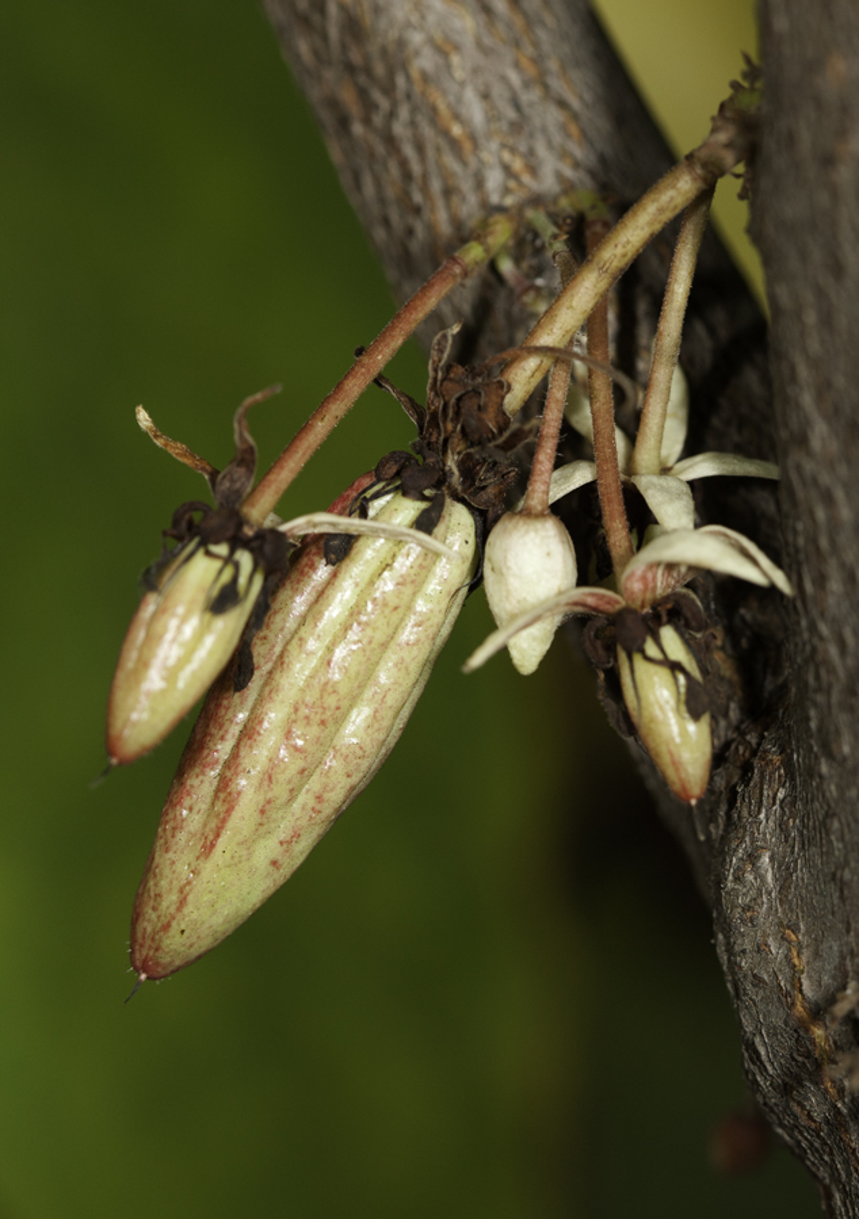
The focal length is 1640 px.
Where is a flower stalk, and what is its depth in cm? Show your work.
Location: (604, 420)
Opposite edges: (591, 220), (615, 569)
Size in pixels = sqrt((615 - 591)**2 + (569 - 220)**2) = 350 px
Real size ~ 1.6 cm
Depth = focal length * real size / size in pixels = 1640 * 1.6 / 350 = 7.5 cm
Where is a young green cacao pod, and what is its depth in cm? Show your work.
Location: (298, 728)
Opposite edges: (140, 975), (449, 500)
Size in pixels = sqrt((449 - 140)**2 + (975 - 500)**2) = 567 px
Real size ~ 2.6 cm
Depth = focal length * real size / size in pixels = 1640 * 2.6 / 567 = 7.5 cm
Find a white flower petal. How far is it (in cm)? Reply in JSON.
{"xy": [711, 555], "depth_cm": 6.8}
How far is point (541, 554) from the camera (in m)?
0.072
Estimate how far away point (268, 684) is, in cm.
7.6
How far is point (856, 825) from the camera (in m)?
0.071
